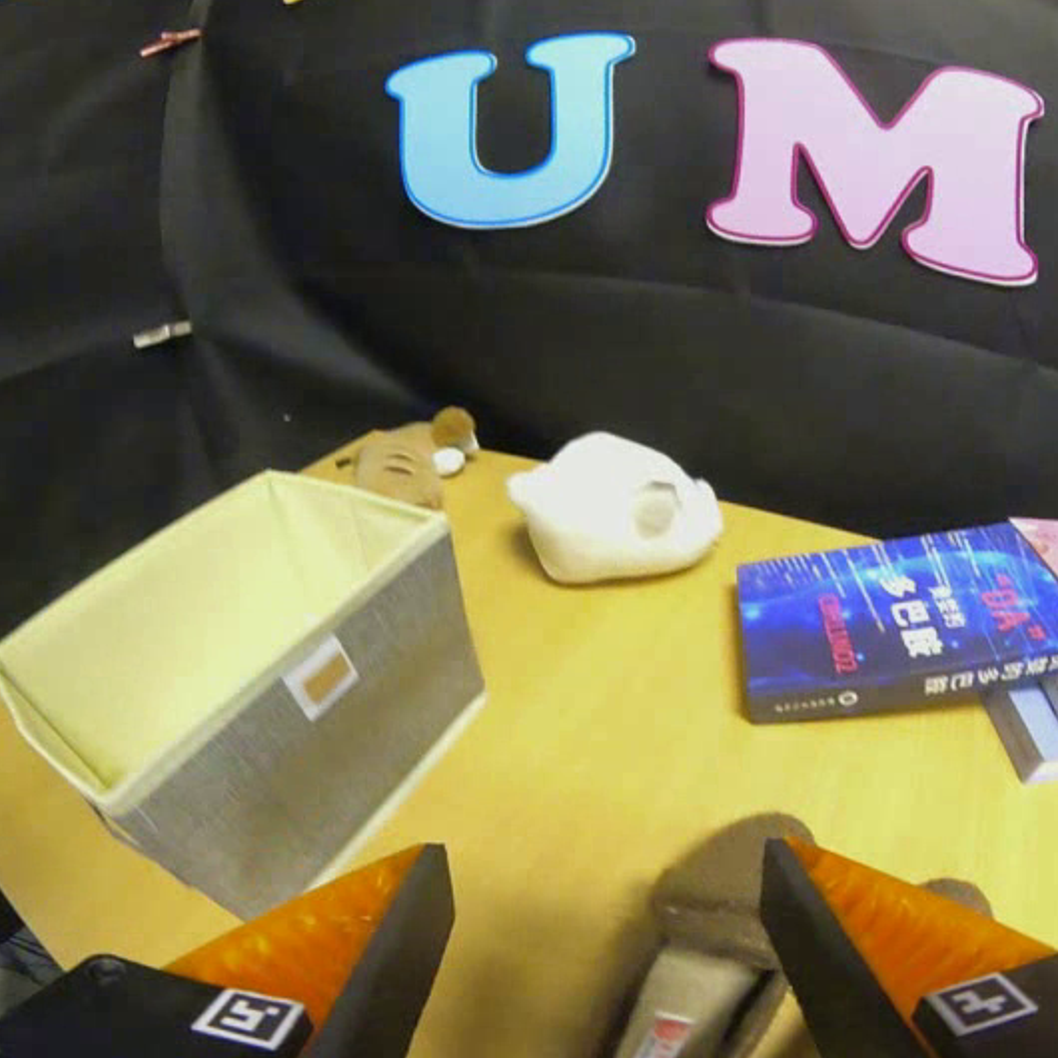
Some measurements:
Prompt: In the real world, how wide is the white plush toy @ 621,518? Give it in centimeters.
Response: 15 centimeters

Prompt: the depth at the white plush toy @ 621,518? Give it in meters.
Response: 0.54 meters

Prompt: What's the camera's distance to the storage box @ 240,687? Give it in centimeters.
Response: 26 centimeters

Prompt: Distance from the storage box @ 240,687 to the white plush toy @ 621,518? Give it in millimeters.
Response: 354 millimeters

